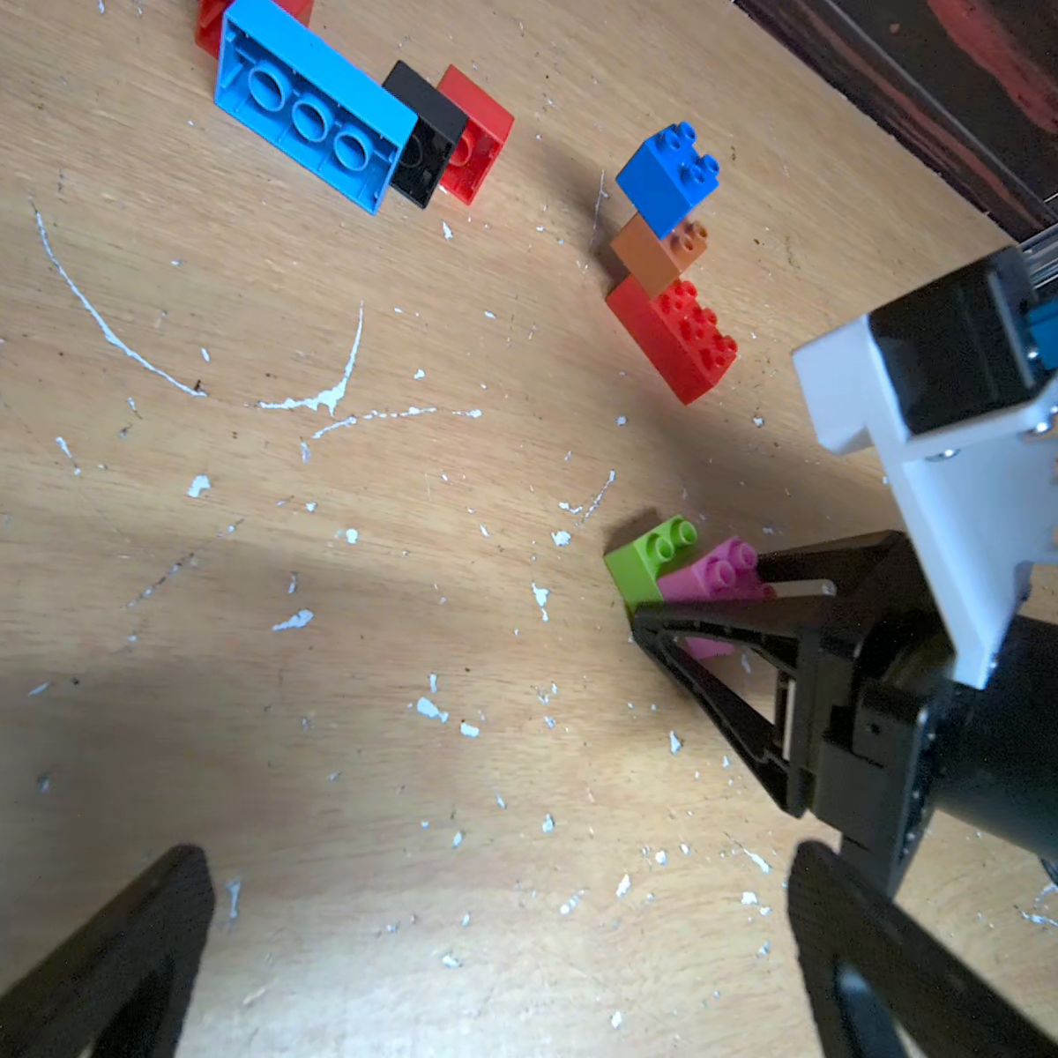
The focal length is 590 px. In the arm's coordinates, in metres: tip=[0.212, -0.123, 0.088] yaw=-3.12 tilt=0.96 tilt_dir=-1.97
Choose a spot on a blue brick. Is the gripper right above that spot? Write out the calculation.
Blue brick: at (669, 175)
Spot straight below the gripper: (331, 835)
Error right in the image ≈ 0.100 m
Error up in the image ≈ 0.228 m
Image right, in the arm's axes = (cos(yaw), sin(yaw)) = (cos(-3.12), sin(-3.12)) = (-1.000, -0.022)
Image up, in the arm's axes = (-sin(yaw), cos(yaw)) = (0.022, -1.000)
Move = error right * image right + error up * image up = 0.100 * (-1.000, -0.022) + 0.228 * (0.022, -1.000) = (-0.095, -0.230) m
Target = tip + move = (0.212, -0.123) + (-0.095, -0.230) = (0.117, -0.353) m
Length of the move = sqrt((-0.095)^2 + (-0.230)^2) = 0.249 m
Lined up (within 0.02 m)? 0.249 >= 0.02, so no
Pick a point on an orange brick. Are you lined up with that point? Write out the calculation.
Orange brick: at (658, 248)
Spot straight below the gripper: (331, 835)
Error right in the image ≈ 0.114 m
Error up in the image ≈ 0.217 m
Image right, in the arm's axes = (cos(yaw), sin(yaw)) = (cos(-3.12), sin(-3.12)) = (-1.000, -0.022)
Image up, in the arm's axes = (-sin(yaw), cos(yaw)) = (0.022, -1.000)
Move = error right * image right + error up * image up = 0.114 * (-1.000, -0.022) + 0.217 * (0.022, -1.000) = (-0.109, -0.220) m
Target = tip + move = (0.212, -0.123) + (-0.109, -0.220) = (0.103, -0.343) m
Length of the move = sqrt((-0.109)^2 + (-0.220)^2) = 0.246 m
Lined up (within 0.02 m)? 0.246 >= 0.02, so no
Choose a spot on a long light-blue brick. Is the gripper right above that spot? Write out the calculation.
Long light-blue brick: at (316, 118)
Spot straight below the gripper: (331, 835)
Error right in the image ≈ -0.030 m
Error up in the image ≈ 0.224 m
Image right, in the arm's axes = (cos(yaw), sin(yaw)) = (cos(-3.12), sin(-3.12)) = (-1.000, -0.022)
Image up, in the arm's axes = (-sin(yaw), cos(yaw)) = (0.022, -1.000)
Move = error right * image right + error up * image up = -0.030 * (-1.000, -0.022) + 0.224 * (0.022, -1.000) = (0.035, -0.223) m
Target = tip + move = (0.212, -0.123) + (0.035, -0.223) = (0.247, -0.346) m
Length of the move = sqrt(0.035^2 + (-0.223)^2) = 0.226 m
Lined up (within 0.02 m)? 0.226 >= 0.02, so no
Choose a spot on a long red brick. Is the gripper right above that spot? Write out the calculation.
Long red brick: at (672, 339)
Spot straight below the gripper: (331, 835)
Error right in the image ≈ 0.138 m
Error up in the image ≈ 0.194 m
Image right, in the arm's axes = (cos(yaw), sin(yaw)) = (cos(-3.12), sin(-3.12)) = (-1.000, -0.022)
Image up, in the arm's axes = (-sin(yaw), cos(yaw)) = (0.022, -1.000)
Move = error right * image right + error up * image up = 0.138 * (-1.000, -0.022) + 0.194 * (0.022, -1.000) = (-0.134, -0.197) m
Target = tip + move = (0.212, -0.123) + (-0.134, -0.197) = (0.078, -0.320) m
Length of the move = sqrt((-0.134)^2 + (-0.197)^2) = 0.238 m
Lined up (within 0.02 m)? 0.238 >= 0.02, so no
